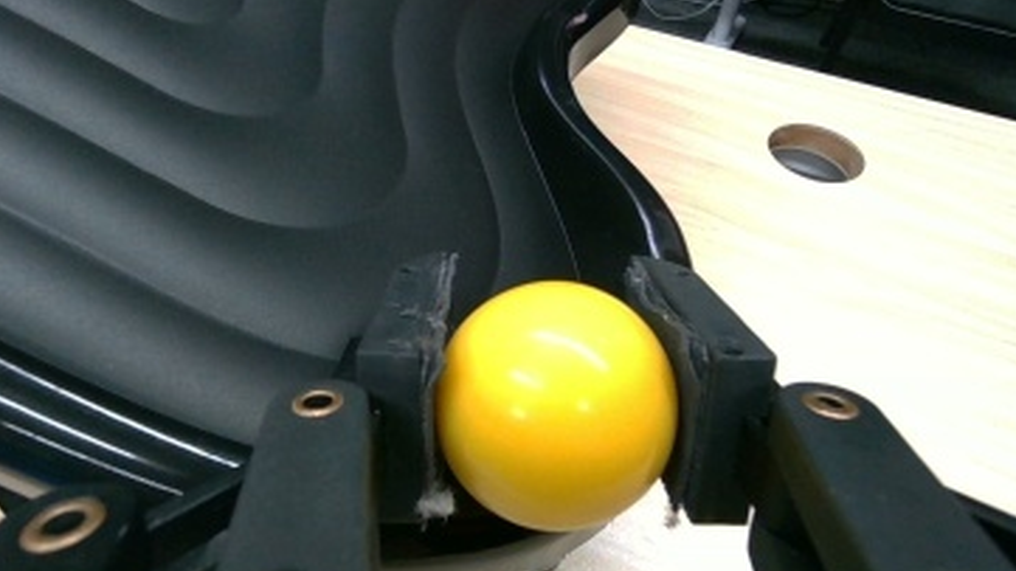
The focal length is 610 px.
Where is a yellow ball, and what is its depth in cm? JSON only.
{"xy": [555, 386], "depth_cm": 7.6}
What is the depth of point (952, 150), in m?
0.333
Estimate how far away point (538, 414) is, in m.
0.075
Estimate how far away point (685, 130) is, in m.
0.339
